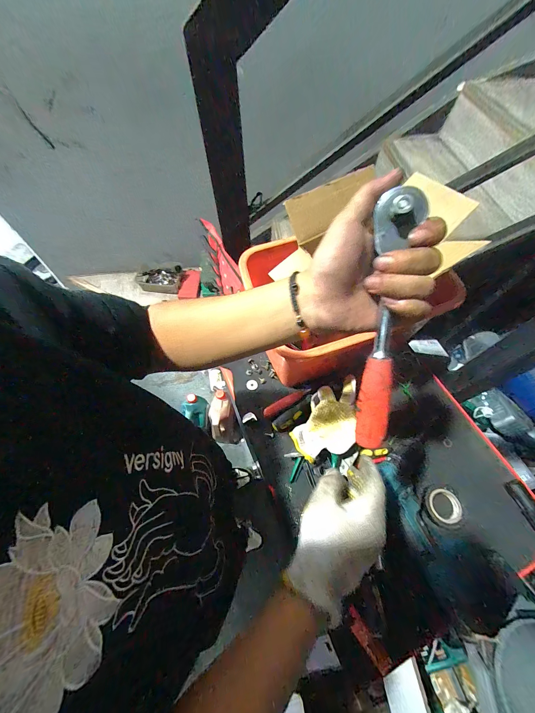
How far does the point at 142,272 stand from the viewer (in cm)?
166.5

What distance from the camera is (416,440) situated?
1.680ft

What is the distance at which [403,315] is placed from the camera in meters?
0.221

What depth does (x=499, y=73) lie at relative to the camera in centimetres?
100.5

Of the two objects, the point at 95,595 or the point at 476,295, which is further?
the point at 476,295

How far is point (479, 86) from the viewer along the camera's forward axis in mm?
1029

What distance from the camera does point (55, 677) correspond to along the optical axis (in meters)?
0.144

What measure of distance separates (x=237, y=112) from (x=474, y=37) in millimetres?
397

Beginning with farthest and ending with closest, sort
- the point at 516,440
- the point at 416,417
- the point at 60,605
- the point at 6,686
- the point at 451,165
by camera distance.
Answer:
the point at 516,440
the point at 451,165
the point at 416,417
the point at 60,605
the point at 6,686

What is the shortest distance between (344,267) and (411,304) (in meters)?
0.062

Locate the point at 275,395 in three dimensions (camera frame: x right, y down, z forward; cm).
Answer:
(1.9, 9.0, 60.1)

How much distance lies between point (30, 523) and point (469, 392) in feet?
5.453

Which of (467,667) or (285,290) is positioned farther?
(467,667)

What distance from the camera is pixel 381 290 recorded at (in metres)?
0.219

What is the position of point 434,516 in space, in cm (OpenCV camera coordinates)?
(30.5, 29.2, 47.1)

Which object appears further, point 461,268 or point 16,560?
point 461,268

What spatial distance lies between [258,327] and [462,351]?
1418 mm

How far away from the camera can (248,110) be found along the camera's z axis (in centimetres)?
49.5

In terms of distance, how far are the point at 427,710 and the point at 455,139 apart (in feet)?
6.606

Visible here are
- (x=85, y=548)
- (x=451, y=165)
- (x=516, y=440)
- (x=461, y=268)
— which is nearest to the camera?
(x=85, y=548)

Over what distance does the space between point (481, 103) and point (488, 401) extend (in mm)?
1265

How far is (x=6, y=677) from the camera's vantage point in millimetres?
127

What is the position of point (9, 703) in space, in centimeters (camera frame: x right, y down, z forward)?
(-12.5, 16.8, 12.6)
